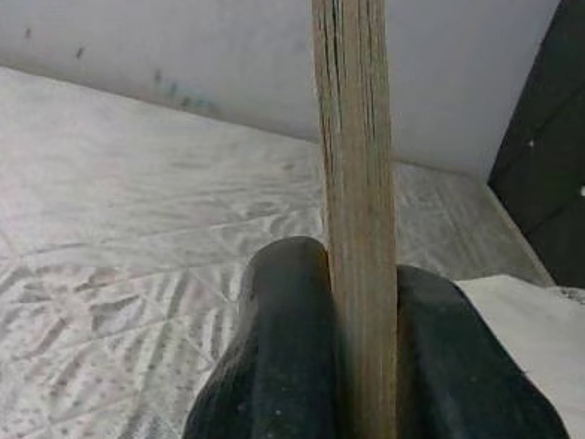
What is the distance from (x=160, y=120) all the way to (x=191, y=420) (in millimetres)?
1330

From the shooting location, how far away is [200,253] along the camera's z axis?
0.901 meters

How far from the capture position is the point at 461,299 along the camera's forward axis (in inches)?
3.08

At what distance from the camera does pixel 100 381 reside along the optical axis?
0.633m

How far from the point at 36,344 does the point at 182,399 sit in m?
0.172

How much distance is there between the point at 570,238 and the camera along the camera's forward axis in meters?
1.067

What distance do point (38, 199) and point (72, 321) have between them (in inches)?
11.99

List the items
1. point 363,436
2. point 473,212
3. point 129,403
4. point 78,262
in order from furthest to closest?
1. point 473,212
2. point 78,262
3. point 129,403
4. point 363,436

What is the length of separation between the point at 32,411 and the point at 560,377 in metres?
0.522

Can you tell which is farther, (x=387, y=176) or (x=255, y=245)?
(x=255, y=245)

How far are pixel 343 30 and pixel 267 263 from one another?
1.34 inches

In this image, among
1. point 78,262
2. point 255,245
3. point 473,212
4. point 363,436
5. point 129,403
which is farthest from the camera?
point 473,212

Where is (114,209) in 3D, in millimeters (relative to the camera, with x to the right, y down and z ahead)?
(-278, -15, 955)

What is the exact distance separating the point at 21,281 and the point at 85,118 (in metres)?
0.584

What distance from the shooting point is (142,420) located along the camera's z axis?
1.965ft

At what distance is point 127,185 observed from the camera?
3.403ft

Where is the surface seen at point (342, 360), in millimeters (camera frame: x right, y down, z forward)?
(6, 18, 75)

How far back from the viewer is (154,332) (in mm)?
720

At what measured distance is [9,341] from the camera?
65.4cm

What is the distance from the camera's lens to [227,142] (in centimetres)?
132.2

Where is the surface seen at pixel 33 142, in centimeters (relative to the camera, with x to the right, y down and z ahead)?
(-46.4, -13.8, 110.5)

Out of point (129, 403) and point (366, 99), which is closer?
point (366, 99)

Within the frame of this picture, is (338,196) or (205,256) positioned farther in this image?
(205,256)
